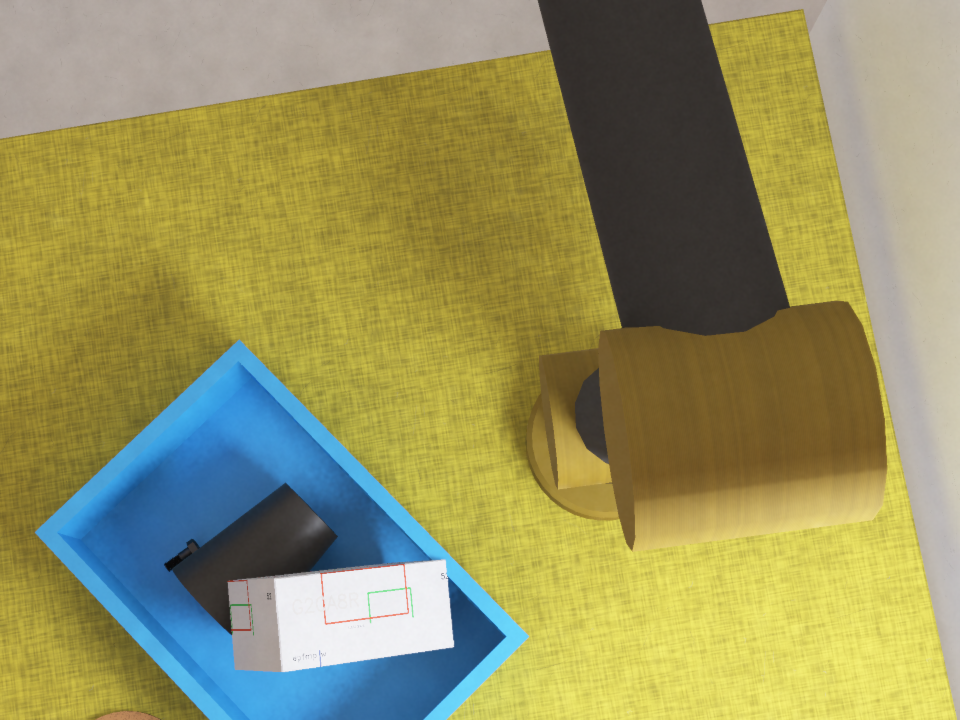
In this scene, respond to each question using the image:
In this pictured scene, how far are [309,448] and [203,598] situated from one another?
0.155 metres

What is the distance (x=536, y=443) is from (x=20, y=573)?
40.3cm

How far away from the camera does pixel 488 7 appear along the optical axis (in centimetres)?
209.5

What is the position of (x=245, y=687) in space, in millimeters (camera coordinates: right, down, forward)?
(-175, 244, 1230)

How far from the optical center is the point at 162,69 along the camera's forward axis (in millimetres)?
2080

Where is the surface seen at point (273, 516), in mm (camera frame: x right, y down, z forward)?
(-148, 112, 1185)

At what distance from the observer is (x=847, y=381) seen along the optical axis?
0.629 meters

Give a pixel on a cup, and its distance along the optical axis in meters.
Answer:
(255, 550), 1.175 meters

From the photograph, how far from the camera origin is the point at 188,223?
1.296 metres

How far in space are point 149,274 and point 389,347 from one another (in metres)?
0.197

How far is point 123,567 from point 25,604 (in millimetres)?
79

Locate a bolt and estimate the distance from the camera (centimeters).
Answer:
(182, 555), 123.7 centimeters

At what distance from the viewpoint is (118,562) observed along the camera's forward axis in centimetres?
124.6

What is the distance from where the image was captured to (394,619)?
3.758 feet

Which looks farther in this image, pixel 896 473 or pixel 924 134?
pixel 896 473

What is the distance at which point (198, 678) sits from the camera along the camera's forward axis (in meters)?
1.179

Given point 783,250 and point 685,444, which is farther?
point 783,250

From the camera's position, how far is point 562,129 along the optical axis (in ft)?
4.298

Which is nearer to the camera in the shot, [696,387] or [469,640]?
[696,387]
